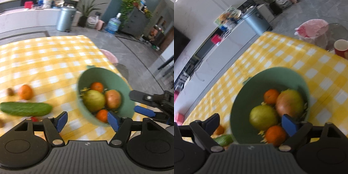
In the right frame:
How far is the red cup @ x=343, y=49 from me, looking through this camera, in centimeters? 40.0 centimeters
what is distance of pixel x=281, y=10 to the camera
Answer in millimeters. 1633 millimeters
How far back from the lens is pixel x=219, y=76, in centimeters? 168.6 centimeters
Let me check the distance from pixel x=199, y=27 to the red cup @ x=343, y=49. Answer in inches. 74.0 inches
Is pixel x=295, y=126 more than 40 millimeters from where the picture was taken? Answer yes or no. yes
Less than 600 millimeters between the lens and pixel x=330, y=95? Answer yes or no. yes
